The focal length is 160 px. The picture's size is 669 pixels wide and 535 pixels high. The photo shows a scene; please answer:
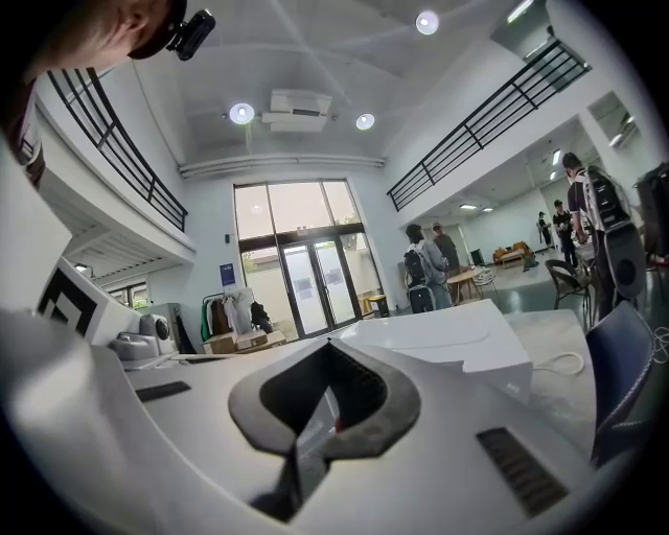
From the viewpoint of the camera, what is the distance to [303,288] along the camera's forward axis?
3.751 meters

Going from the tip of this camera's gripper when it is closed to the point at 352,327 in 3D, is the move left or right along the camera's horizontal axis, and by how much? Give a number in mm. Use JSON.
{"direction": "right", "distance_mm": 74}

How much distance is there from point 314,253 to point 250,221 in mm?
1819

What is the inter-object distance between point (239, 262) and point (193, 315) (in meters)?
1.486

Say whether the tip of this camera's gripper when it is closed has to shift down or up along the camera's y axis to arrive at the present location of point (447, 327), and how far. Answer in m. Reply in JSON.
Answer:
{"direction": "down", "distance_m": 0.083}

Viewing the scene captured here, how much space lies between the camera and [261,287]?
11.231 feet

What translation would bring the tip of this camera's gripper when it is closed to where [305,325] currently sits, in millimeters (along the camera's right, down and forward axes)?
(-647, 1398, 3456)

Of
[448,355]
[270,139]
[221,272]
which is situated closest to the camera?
[448,355]

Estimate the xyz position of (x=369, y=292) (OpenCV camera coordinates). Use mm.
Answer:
(984, 761, 4210)

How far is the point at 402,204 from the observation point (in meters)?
4.524

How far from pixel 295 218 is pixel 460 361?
4.241 meters

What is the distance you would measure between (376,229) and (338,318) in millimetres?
2675

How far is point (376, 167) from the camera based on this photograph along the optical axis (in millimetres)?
4942

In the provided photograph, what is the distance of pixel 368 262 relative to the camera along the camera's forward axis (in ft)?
14.506

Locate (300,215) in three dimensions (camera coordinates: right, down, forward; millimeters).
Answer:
(-880, -1299, 4078)

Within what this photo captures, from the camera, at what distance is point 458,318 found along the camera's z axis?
30.2cm

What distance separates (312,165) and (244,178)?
1951mm

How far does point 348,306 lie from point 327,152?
14.608 ft

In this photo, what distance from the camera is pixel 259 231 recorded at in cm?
365.2

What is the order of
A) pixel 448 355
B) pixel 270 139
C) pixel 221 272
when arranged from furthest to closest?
1. pixel 270 139
2. pixel 221 272
3. pixel 448 355

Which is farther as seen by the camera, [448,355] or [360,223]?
[360,223]

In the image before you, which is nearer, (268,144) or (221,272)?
(221,272)

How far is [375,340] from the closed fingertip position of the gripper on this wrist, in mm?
303

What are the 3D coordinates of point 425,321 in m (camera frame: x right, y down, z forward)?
(0.241, 0.149, 0.364)

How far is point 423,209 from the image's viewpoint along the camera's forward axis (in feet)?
12.695

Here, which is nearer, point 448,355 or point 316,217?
point 448,355

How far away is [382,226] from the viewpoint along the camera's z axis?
447.9 centimetres
